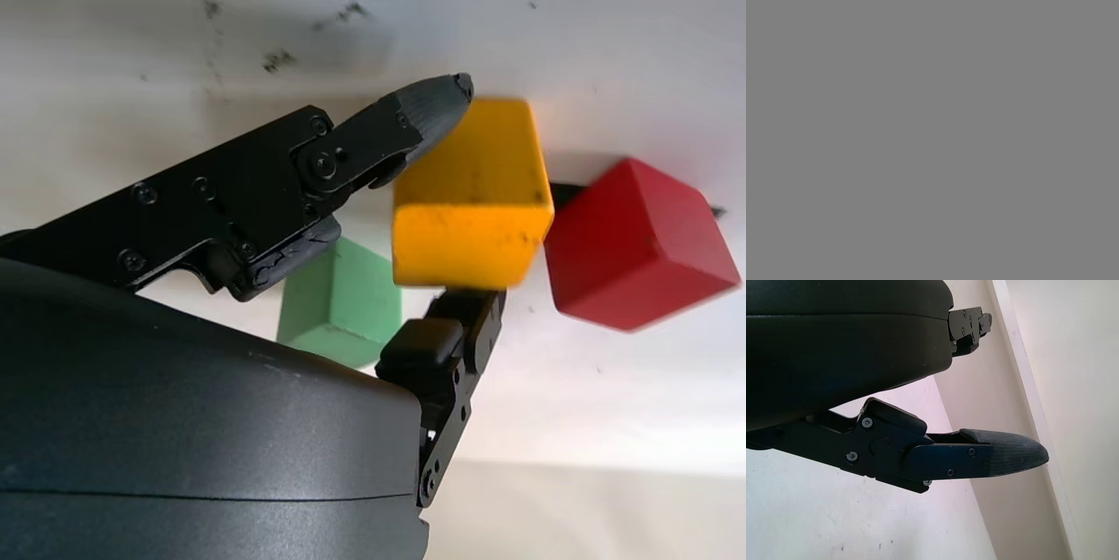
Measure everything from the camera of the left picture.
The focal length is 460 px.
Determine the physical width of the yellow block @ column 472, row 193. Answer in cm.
Around 4.8 cm across.

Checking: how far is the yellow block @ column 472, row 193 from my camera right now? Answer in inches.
It's about 5.5 in away.

